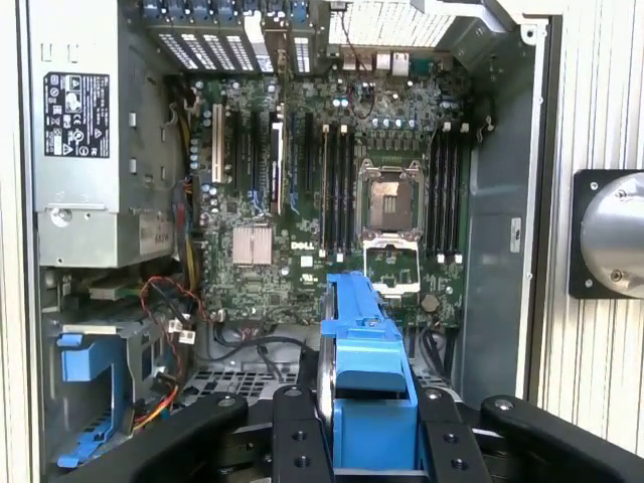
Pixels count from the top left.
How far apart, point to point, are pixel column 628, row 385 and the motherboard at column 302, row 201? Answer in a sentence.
The real-world distance between pixel column 628, row 385 and the motherboard at column 302, row 201 is approximately 486 millimetres.
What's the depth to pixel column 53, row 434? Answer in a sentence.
From the lens, pixel column 53, row 434 is about 345 millimetres away.
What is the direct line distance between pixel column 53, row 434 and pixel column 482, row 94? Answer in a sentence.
Between pixel column 53, row 434 and pixel column 482, row 94, the distance is 535 millimetres.
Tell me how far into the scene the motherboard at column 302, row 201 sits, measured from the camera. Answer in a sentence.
The motherboard at column 302, row 201 sits 461 millimetres from the camera.
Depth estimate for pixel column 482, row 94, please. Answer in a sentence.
From the viewpoint of this photo, pixel column 482, row 94 is 432 millimetres away.
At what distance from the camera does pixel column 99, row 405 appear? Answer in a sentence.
Pixel column 99, row 405 appears at a camera distance of 408 millimetres.
